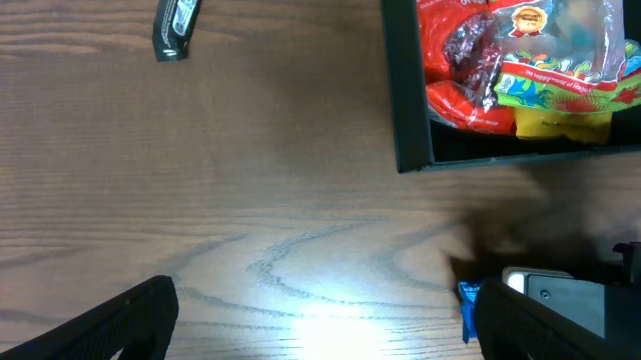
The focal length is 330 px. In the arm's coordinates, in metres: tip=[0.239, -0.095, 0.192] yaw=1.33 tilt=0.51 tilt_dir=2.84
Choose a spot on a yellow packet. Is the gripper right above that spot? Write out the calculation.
Yellow packet: at (542, 124)
Going straight down, the gripper lands at: (313, 230)
Offset right in the image ≈ 0.182 m
Offset up in the image ≈ 0.090 m
Image right, in the arm's axes = (cos(yaw), sin(yaw)) = (cos(1.33), sin(1.33)) = (0.238, 0.971)
Image up, in the arm's axes = (-sin(yaw), cos(yaw)) = (-0.971, 0.238)
Move = offset right × image right + offset up × image up = 0.182 × (0.238, 0.971) + 0.090 × (-0.971, 0.238) = (-0.044, 0.198) m
Target = tip + move = (0.239, -0.095) + (-0.044, 0.198) = (0.195, 0.103) m
Distance to move = √((-0.044)² + 0.198²) = 0.203 m
Lined up (within 0.02 m)? 0.203 ≥ 0.02, so no
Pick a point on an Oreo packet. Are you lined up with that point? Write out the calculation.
Oreo packet: at (174, 38)
Going straight down, the gripper lands at: (313, 230)
Offset right in the image ≈ -0.124 m
Offset up in the image ≈ 0.167 m
Image right, in the arm's axes = (cos(yaw), sin(yaw)) = (cos(1.33), sin(1.33)) = (0.238, 0.971)
Image up, in the arm's axes = (-sin(yaw), cos(yaw)) = (-0.971, 0.238)
Move = offset right × image right + offset up × image up = -0.124 × (0.238, 0.971) + 0.167 × (-0.971, 0.238) = (-0.192, -0.081) m
Target = tip + move = (0.239, -0.095) + (-0.192, -0.081) = (0.047, -0.176) m
Distance to move = √((-0.192)² + (-0.081)²) = 0.208 m
Lined up (within 0.02 m)? 0.208 ≥ 0.02, so no
